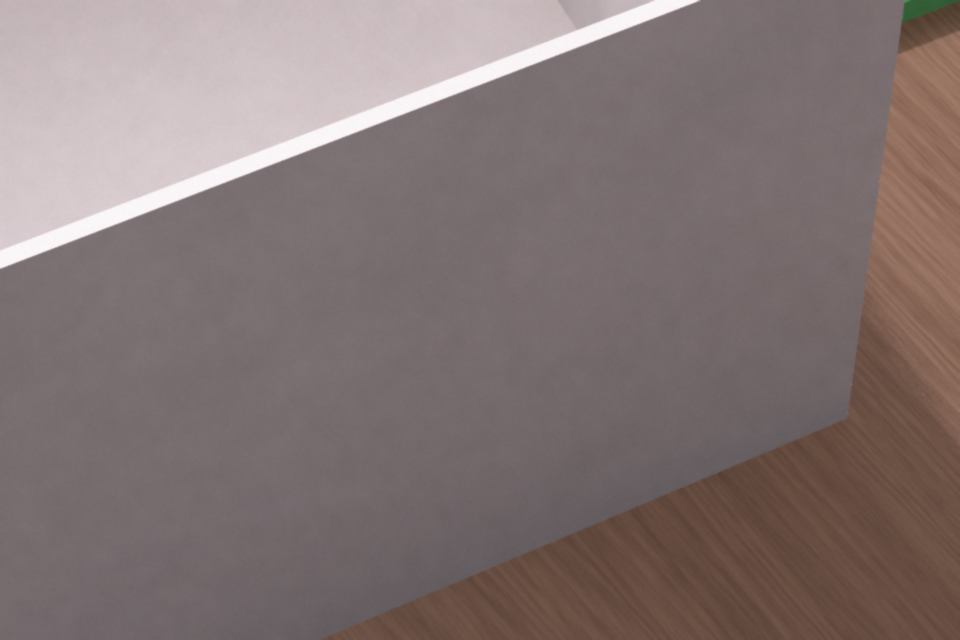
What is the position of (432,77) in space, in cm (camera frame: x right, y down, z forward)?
(-1.5, -7.6, 119.7)

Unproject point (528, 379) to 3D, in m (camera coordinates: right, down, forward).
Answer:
(0.013, 0.016, 1.028)

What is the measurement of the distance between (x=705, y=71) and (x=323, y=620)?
0.213m

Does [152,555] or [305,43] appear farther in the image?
[305,43]

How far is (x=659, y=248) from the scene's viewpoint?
1008 millimetres

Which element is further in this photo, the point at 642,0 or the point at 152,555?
the point at 642,0

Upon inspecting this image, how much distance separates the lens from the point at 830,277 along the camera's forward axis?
1.060 metres

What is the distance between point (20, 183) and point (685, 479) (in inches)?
8.96

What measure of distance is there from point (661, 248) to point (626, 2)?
166 millimetres

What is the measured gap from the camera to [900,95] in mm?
1197

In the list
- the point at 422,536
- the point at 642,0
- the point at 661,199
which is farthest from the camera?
the point at 642,0

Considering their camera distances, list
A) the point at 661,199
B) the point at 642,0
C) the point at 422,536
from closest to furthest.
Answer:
the point at 661,199 → the point at 422,536 → the point at 642,0

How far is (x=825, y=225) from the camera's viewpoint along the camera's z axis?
1038 millimetres

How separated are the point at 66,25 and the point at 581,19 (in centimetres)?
16.3

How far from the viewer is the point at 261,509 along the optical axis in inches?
39.98

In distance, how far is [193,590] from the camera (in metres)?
1.031

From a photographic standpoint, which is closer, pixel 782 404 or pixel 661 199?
pixel 661 199

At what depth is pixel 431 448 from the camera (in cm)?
103.2

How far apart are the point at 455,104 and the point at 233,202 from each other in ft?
0.192

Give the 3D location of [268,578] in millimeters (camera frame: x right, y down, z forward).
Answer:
(-58, 70, 1044)

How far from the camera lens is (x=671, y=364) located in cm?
105.6

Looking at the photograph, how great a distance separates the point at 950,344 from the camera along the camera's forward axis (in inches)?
44.94

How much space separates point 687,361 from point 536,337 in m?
0.062
